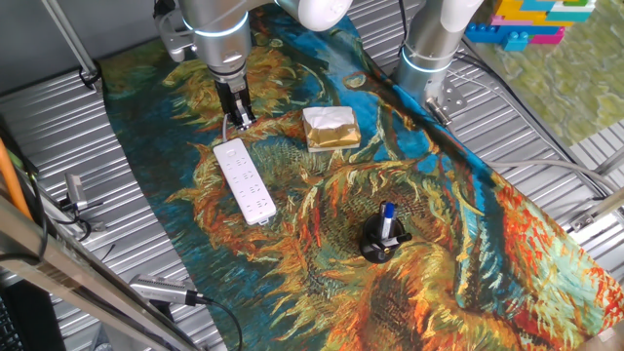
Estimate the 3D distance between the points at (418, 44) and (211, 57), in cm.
51.5
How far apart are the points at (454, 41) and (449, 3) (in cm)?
13.7
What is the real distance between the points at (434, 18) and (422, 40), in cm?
6.9
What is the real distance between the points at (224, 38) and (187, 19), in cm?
6.0
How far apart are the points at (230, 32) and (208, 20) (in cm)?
4.4
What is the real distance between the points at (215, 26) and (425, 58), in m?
0.556
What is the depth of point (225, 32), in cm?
68.6
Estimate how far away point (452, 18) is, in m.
0.921
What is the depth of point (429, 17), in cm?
95.7
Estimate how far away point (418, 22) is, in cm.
99.5
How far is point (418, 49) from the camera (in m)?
1.033
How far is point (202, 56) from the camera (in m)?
0.732
